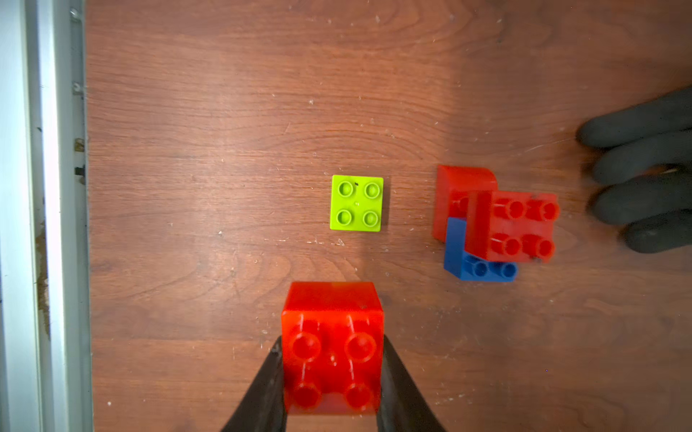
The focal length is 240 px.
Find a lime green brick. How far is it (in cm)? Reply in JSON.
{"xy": [355, 202], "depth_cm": 15.1}
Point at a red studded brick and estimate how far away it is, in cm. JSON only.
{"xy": [332, 328], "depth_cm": 7.5}
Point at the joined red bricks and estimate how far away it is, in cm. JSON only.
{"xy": [516, 224], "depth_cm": 11.6}
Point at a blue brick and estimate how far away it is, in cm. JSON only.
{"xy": [455, 243], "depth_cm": 14.2}
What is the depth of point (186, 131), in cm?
15.9
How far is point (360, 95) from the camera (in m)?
0.160
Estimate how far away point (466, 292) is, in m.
0.179
